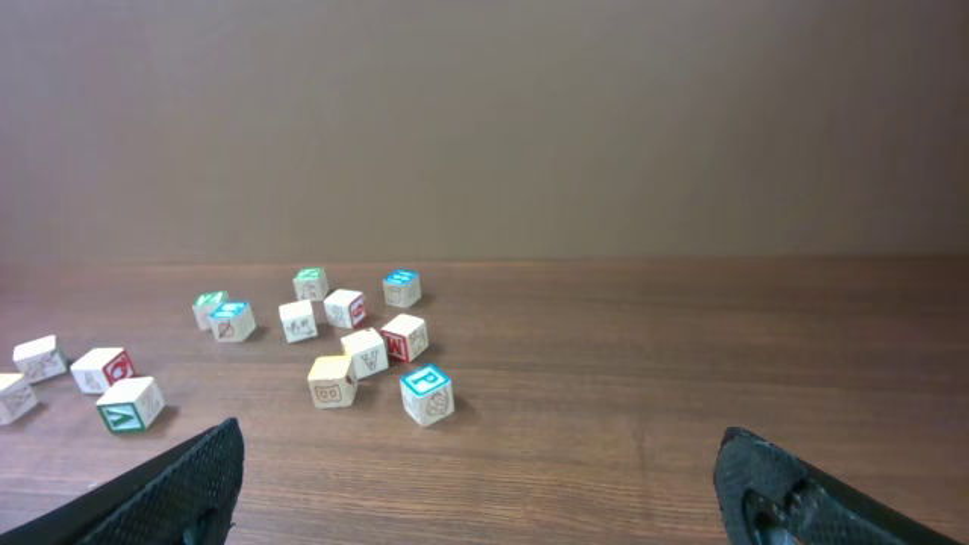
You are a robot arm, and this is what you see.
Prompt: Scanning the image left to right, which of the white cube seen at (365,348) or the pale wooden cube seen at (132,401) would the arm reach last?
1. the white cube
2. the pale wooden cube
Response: 1

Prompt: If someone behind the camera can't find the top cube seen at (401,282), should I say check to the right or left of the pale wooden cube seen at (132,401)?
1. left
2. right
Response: 2

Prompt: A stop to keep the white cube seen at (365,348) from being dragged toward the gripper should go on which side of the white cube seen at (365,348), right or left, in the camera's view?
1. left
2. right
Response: 2

